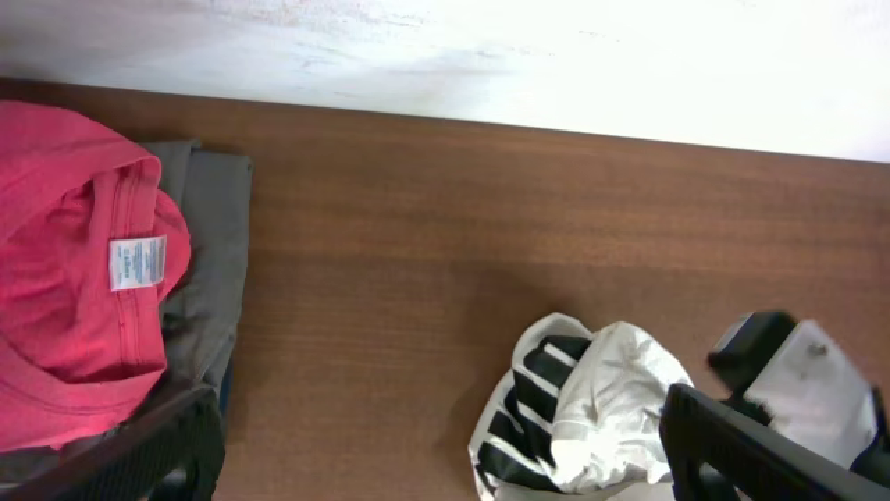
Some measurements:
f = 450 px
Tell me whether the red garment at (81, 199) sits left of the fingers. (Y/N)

Y

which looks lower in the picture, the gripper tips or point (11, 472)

point (11, 472)

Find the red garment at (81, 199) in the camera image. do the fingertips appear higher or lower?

lower

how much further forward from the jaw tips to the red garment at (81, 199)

22.6 cm

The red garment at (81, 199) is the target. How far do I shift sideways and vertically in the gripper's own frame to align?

left: 25.6 cm, down: 3.3 cm

